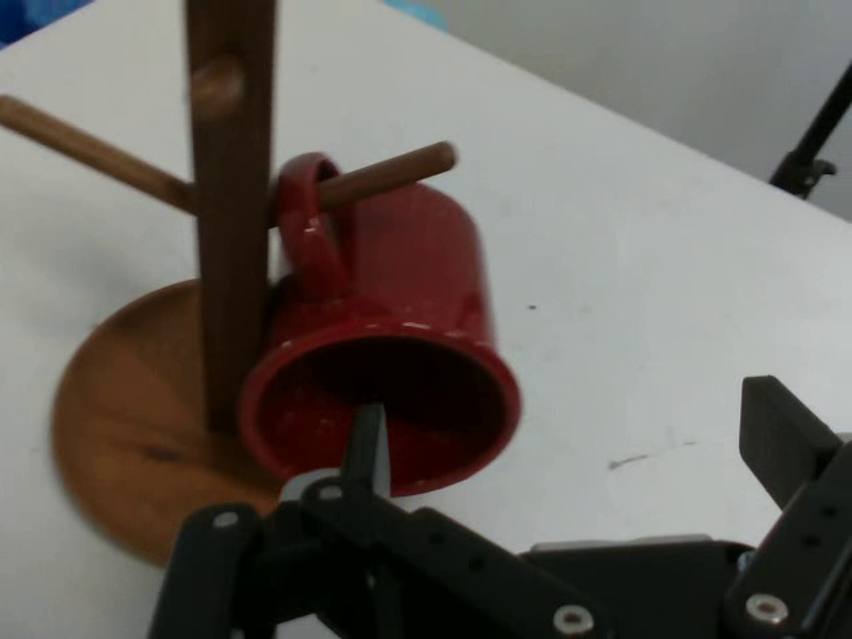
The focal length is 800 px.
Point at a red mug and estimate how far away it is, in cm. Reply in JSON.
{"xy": [382, 309], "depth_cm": 25.3}
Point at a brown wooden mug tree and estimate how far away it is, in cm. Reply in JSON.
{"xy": [149, 451], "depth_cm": 33.5}
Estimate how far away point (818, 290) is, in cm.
49.7
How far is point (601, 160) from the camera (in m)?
0.535
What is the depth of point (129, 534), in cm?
31.5
